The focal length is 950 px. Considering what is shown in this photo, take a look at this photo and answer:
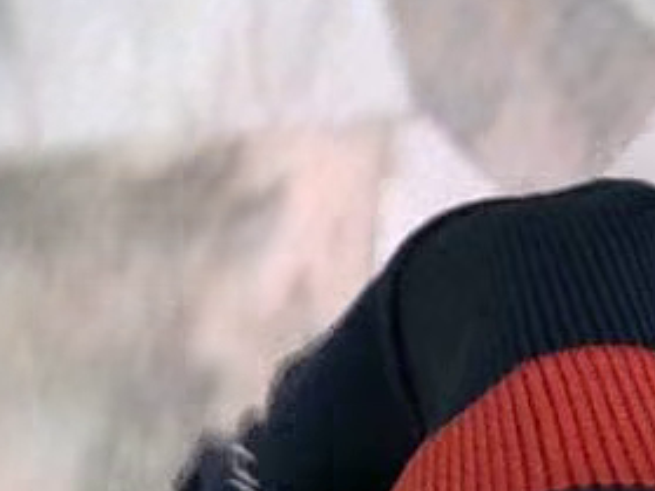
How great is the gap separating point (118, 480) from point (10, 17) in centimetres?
39.7

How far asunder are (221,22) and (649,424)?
0.810 meters

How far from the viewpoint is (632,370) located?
60 millimetres

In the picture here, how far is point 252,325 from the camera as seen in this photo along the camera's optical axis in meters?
0.716

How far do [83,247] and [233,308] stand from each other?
11.7cm

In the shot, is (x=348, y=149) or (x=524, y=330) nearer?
(x=524, y=330)

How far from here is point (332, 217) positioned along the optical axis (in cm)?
76.2

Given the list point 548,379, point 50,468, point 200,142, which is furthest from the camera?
point 200,142

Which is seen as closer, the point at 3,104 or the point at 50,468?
the point at 50,468

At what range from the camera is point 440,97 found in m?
0.821

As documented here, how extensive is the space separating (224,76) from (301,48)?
0.071 metres

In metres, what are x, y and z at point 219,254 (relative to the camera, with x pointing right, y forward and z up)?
(-0.079, 0.737, -0.007)

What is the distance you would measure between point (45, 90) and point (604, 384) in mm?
782

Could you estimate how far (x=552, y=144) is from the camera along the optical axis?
2.670 feet

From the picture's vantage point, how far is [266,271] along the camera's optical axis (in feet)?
2.415

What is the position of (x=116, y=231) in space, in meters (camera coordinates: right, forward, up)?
(-0.153, 0.737, 0.010)

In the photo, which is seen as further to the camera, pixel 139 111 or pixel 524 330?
pixel 139 111

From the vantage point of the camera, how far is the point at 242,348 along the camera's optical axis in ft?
2.323

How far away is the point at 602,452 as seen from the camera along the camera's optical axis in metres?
0.056

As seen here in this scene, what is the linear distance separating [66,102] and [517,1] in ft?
1.319

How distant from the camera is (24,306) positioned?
0.706 metres

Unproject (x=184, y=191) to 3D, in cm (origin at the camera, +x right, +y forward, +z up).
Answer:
(-10.7, 75.7, 4.1)

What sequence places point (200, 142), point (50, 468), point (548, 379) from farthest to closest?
point (200, 142)
point (50, 468)
point (548, 379)
